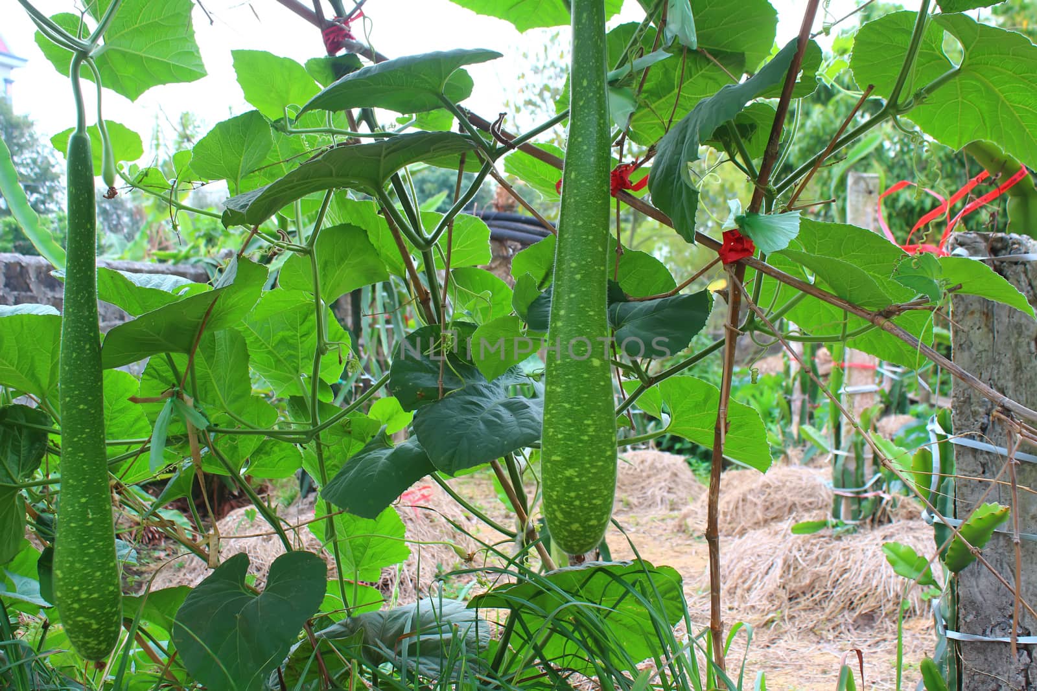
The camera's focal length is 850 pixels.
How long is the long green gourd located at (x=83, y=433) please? ~54.6 centimeters
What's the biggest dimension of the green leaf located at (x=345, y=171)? ~26.4 centimeters
